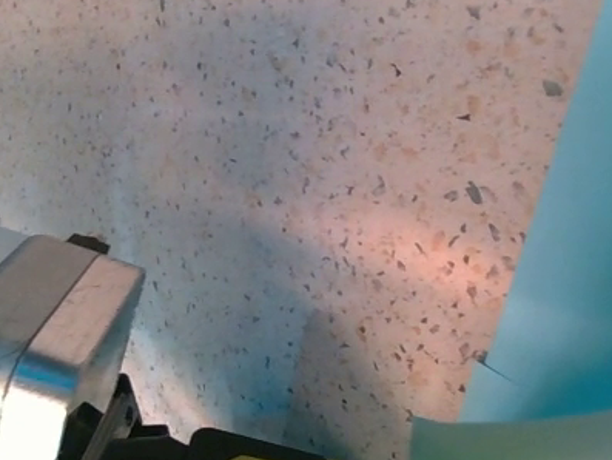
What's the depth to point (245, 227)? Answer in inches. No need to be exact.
8 inches

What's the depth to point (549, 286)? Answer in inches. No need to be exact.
5 inches

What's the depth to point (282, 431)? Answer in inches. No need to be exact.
8 inches

